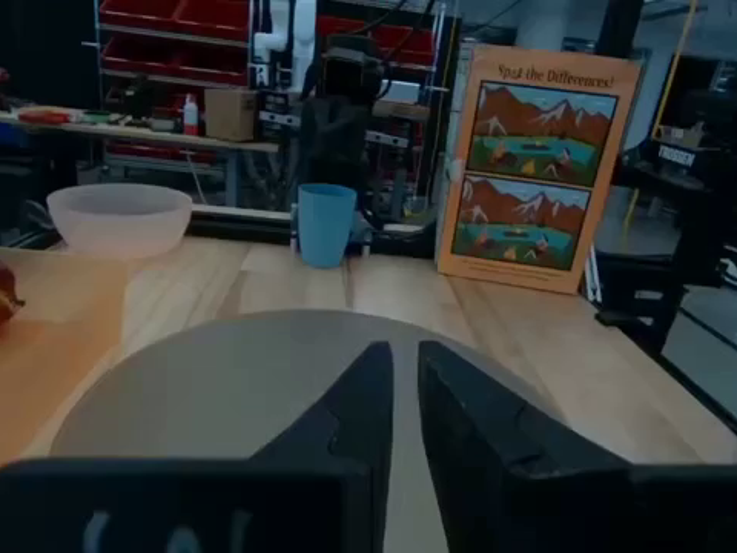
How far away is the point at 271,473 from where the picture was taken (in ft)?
0.118

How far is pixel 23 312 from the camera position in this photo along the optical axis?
46.3cm

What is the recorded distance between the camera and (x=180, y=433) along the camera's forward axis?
13.61 inches

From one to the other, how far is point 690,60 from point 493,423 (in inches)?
192.10

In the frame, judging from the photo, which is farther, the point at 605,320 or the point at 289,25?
the point at 289,25

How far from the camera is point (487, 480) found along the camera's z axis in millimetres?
65

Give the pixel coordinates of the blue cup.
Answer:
(326, 223)

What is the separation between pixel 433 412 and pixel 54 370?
1.158ft

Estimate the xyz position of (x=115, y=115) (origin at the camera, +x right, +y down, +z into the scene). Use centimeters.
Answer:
(-146.4, -92.9, 286.9)

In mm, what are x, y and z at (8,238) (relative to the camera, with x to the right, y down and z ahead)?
(-1918, -200, 2621)

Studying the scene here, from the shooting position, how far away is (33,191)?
8.241 feet

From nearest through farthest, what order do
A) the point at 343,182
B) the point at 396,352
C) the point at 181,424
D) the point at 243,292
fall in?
the point at 181,424, the point at 396,352, the point at 243,292, the point at 343,182

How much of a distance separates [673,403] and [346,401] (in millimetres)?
498

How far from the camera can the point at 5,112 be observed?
102.52 inches

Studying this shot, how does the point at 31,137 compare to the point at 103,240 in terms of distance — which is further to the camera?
the point at 31,137

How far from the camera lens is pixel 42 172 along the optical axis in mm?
2566

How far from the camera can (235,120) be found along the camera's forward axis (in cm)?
260.4

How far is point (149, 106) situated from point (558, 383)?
3.018m
